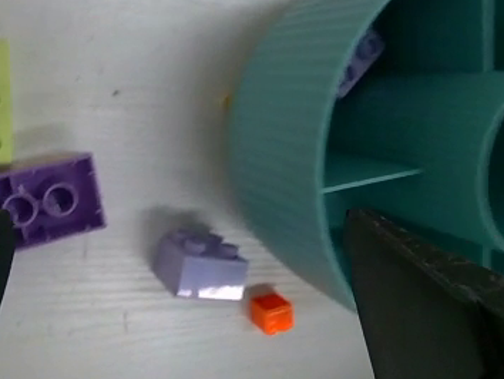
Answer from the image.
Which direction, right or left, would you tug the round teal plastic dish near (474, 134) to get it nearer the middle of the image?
left
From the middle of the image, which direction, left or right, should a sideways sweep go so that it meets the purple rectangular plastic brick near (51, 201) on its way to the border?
left
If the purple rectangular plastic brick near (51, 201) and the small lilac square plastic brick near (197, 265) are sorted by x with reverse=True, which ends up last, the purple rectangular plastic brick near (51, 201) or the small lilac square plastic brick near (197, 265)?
the purple rectangular plastic brick
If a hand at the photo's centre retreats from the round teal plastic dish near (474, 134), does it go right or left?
left
